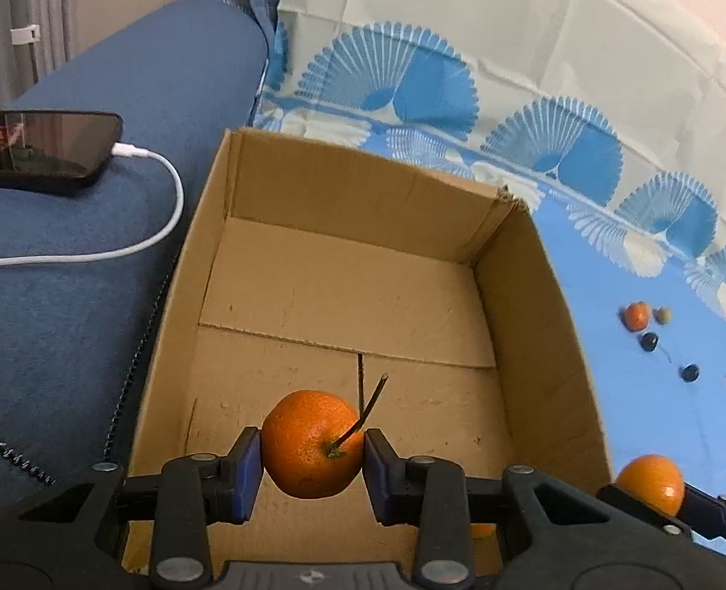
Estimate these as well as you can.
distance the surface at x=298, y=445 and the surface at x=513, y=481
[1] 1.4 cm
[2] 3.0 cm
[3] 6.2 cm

3

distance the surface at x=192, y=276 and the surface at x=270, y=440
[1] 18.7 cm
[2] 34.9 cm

1

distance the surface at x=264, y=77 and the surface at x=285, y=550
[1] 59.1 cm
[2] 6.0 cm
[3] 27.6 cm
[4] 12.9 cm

1

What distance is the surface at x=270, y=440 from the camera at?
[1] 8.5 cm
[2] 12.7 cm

2

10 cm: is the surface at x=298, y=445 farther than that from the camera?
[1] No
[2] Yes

2

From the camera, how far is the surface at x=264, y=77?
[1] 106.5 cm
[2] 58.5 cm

2

